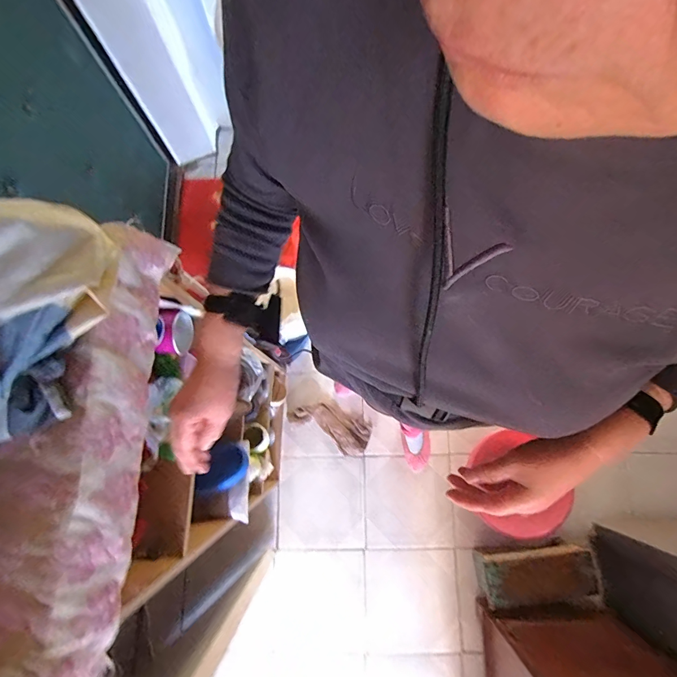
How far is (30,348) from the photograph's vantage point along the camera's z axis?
1.065 ft

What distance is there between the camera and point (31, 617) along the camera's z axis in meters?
0.316

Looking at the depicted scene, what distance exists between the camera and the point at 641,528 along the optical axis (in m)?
1.385

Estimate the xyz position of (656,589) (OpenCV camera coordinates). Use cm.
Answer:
(84.8, 66.9, 101.4)

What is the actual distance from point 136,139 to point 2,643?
1.526 meters

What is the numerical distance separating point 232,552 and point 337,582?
35.9cm

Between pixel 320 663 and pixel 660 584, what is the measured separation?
101.8 cm

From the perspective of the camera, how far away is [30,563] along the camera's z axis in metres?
0.324

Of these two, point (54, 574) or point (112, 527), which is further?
point (112, 527)

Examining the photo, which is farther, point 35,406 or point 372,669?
point 372,669

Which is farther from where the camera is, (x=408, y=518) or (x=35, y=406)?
(x=408, y=518)

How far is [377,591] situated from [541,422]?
1.190 m

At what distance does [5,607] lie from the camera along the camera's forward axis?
12.53 inches

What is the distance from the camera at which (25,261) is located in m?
0.302

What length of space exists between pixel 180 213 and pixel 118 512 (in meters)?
1.394

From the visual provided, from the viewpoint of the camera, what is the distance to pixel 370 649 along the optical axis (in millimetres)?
1207

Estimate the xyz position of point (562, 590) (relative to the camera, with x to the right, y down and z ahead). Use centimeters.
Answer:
(63.9, 71.8, 108.4)

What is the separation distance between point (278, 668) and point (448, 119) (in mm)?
1567

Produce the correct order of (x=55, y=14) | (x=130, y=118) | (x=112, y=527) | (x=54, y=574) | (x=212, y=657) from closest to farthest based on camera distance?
(x=54, y=574)
(x=112, y=527)
(x=212, y=657)
(x=55, y=14)
(x=130, y=118)

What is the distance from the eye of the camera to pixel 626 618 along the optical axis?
3.192 feet

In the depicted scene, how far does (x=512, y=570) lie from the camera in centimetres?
114.9

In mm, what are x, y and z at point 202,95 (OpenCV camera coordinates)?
(-547, -979, 1529)

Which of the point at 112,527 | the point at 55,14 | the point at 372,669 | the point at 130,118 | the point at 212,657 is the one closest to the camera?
the point at 112,527
